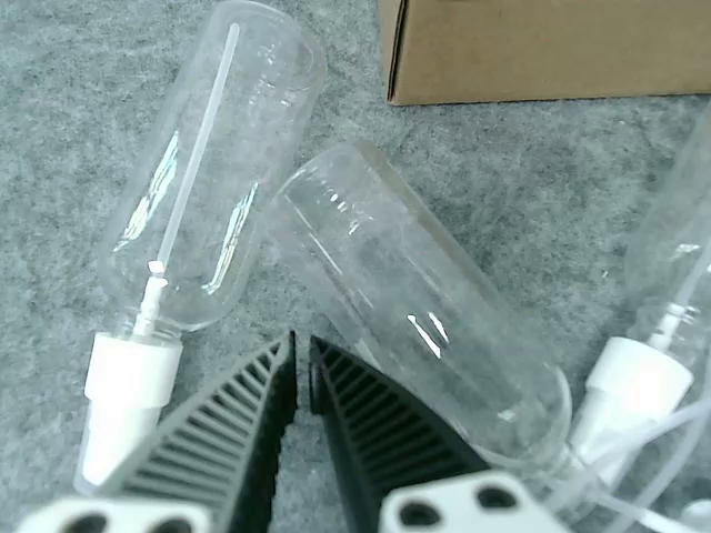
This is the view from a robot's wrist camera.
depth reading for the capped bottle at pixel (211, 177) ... 187 mm
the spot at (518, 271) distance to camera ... 172 mm
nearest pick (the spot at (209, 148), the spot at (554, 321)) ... the spot at (554, 321)
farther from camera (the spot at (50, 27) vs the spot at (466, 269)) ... the spot at (50, 27)
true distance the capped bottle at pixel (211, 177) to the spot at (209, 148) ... 13 mm
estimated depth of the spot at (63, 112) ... 199 mm
